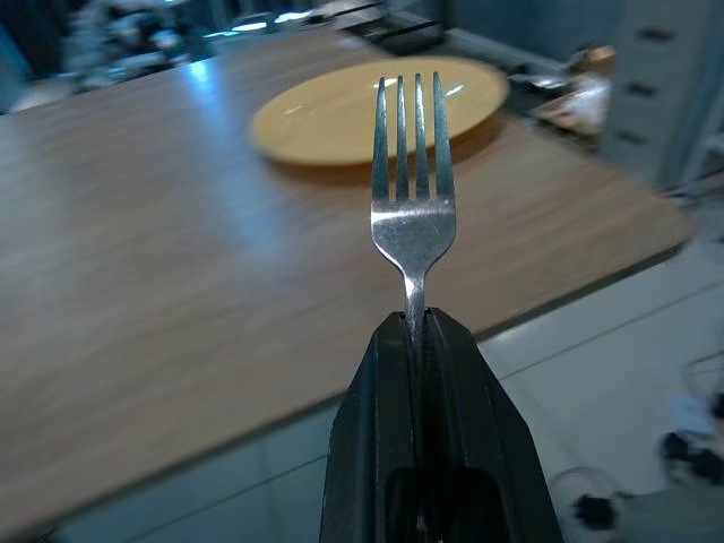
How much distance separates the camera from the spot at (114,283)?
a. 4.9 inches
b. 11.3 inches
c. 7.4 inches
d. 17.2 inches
b
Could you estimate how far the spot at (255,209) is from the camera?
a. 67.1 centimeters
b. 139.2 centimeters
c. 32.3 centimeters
c
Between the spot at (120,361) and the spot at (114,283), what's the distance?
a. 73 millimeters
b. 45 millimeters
a
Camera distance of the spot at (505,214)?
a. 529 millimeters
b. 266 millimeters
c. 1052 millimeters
b
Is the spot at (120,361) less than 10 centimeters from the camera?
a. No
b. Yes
a
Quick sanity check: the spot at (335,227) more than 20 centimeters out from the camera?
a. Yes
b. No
a
